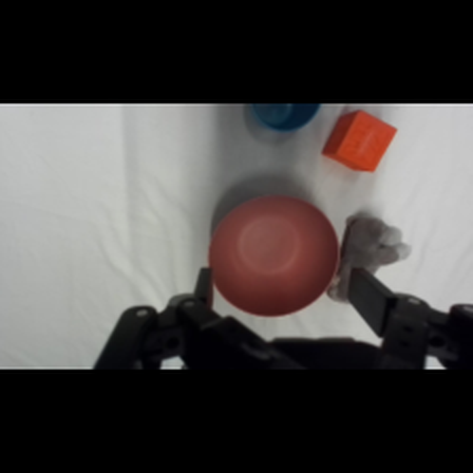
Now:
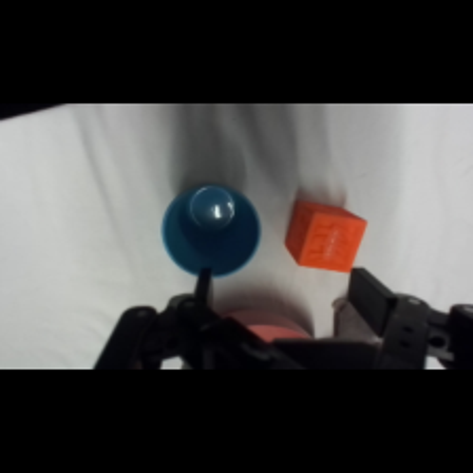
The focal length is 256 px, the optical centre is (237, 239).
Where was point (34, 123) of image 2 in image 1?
out of view
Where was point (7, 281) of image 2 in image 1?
[89, 128]
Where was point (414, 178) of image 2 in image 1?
[435, 121]
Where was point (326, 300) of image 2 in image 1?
[342, 215]
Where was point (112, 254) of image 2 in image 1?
[183, 125]
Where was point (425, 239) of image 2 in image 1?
[432, 179]
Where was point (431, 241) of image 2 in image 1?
[437, 182]
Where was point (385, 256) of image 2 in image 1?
[398, 186]
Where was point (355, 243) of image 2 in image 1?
[384, 147]
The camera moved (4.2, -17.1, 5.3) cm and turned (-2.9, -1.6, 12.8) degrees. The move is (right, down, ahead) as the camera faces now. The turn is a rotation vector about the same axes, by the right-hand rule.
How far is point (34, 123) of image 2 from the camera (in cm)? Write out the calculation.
In image 1: out of view, so can't triangulate
Estimated depth ≈ 24.2 cm
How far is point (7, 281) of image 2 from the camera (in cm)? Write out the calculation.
In image 1: (89, 128)
Lens distortion: small
Corrected for the turn = (89, 128) rotated by (2.9, 1.6, -12.8) degrees = (73, 150)
Parallax in y = 150 - 281 = -131 px
Pixels from centre = 150 - 239 = -89 px
Depth = (focal length × move down - pixels from centre × move ahead) / parallax = (256 × (-17.1) - (-89) × 5.3) / (-131) = (-4377.6 - (-471.7)) / (-131) = -3905.9 / (-131) = 29.8 cm
